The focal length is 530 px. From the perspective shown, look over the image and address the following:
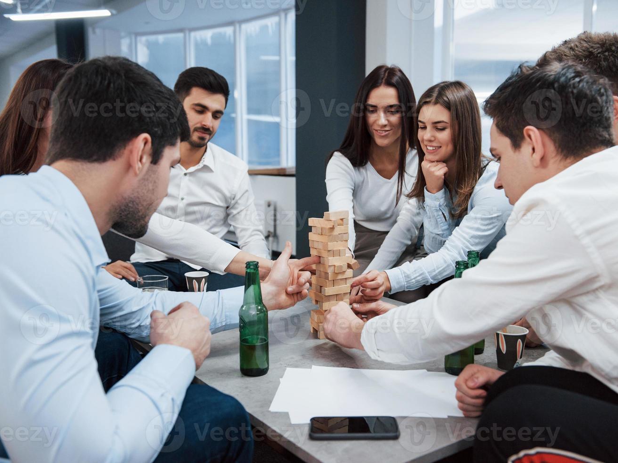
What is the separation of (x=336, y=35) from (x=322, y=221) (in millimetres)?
2939

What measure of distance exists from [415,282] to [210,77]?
1.69m

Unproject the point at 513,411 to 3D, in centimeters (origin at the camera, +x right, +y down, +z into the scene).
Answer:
(38, 34, 97)

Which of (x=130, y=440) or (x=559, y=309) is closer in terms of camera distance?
(x=130, y=440)

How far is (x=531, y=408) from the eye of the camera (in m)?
0.95

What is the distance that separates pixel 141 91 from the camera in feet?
3.82

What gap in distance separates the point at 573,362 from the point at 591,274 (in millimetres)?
271

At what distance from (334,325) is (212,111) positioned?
6.26 ft

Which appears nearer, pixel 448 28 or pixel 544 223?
pixel 544 223

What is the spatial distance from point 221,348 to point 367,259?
1489 millimetres

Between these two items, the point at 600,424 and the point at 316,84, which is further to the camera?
the point at 316,84

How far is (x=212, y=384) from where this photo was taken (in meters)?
1.35

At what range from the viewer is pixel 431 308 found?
1.21 m

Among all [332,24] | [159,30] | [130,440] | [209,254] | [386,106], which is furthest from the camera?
[159,30]

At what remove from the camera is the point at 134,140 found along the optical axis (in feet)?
3.71

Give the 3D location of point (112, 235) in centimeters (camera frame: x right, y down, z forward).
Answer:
(-114, 2, 311)

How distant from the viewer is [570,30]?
362 cm

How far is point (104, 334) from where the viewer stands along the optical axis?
166 cm

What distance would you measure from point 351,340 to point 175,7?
7.88 m

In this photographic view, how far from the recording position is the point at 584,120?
1.16 meters

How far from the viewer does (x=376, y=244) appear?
2.98 metres

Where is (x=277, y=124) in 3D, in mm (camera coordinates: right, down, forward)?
(-495, -1682, 8314)

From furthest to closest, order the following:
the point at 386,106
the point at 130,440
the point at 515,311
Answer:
the point at 386,106 > the point at 515,311 > the point at 130,440
